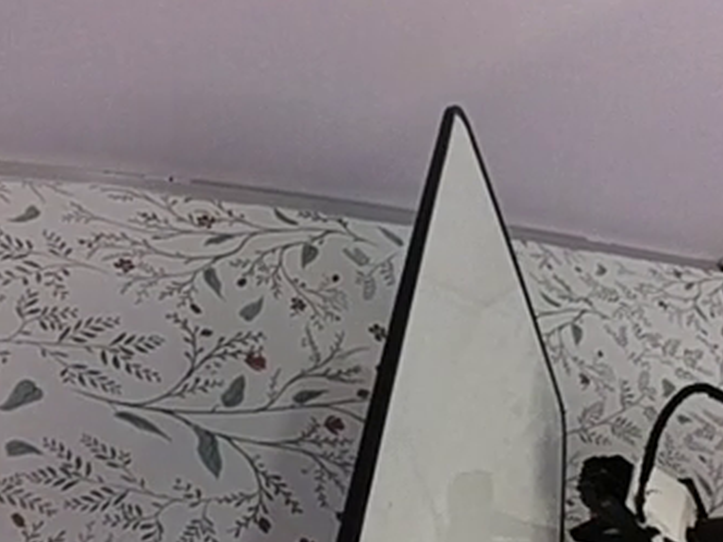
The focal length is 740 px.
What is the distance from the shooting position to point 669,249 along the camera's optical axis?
3.139 ft

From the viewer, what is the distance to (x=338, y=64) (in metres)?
0.62

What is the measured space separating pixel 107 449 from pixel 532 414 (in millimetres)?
275

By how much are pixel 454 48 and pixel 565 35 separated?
109mm

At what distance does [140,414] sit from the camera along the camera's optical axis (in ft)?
1.55

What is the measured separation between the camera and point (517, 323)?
47.5cm

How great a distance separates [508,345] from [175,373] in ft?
0.76

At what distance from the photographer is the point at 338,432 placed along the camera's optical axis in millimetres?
527

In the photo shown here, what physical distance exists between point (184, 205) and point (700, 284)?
66.6 cm

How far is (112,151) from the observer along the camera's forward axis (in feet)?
2.03

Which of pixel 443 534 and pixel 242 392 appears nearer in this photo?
pixel 443 534

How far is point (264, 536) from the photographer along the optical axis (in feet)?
1.46

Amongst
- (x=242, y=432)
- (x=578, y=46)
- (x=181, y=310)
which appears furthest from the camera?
(x=578, y=46)

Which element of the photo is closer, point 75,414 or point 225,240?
point 75,414

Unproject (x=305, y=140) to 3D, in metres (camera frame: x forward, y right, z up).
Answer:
(0.670, -0.051, 0.119)

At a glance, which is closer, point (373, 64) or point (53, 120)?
point (53, 120)

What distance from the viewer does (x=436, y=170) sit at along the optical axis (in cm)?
36.7

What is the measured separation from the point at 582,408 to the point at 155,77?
469 millimetres

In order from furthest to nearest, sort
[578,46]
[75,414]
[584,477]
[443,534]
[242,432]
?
[578,46]
[242,432]
[75,414]
[584,477]
[443,534]

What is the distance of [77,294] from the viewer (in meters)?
0.52

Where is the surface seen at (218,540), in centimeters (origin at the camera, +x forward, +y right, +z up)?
(43.2, -9.0, -16.4)

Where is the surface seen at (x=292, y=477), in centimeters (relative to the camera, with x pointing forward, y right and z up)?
(48.4, -4.7, -13.8)

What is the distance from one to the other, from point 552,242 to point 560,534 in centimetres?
40.3
